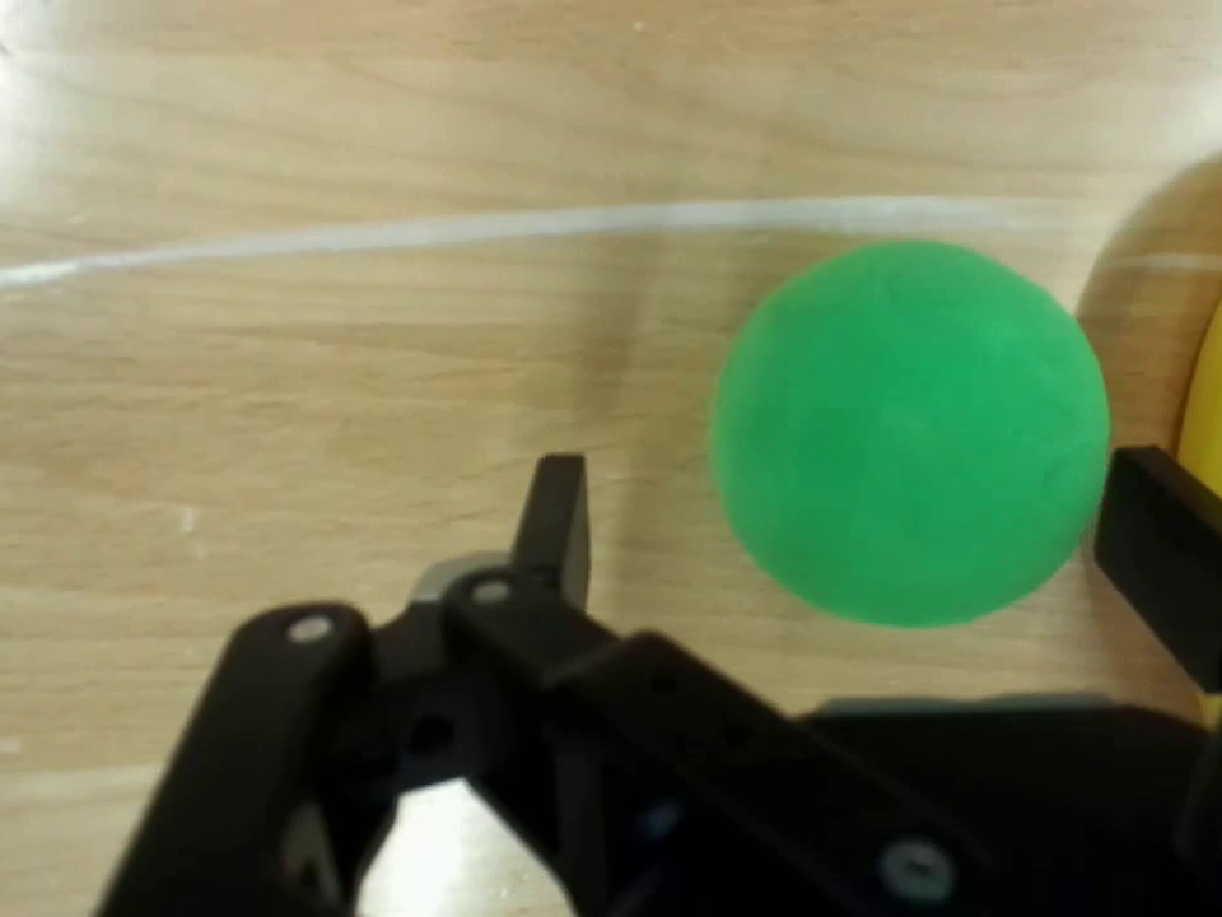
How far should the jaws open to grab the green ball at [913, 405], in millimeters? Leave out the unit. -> 56
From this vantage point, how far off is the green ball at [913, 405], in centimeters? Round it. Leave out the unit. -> 12
